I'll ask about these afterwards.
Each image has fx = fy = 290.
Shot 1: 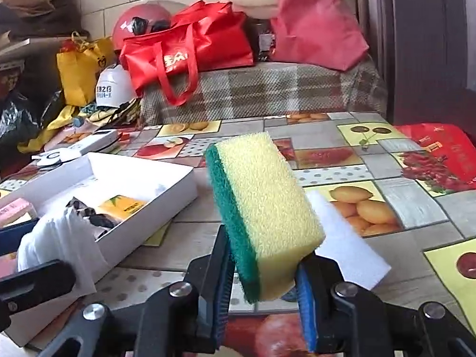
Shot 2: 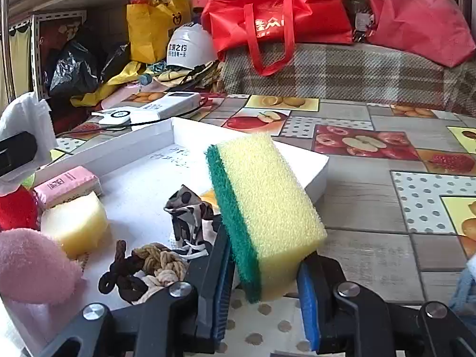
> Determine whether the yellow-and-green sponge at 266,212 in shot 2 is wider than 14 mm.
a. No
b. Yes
b.
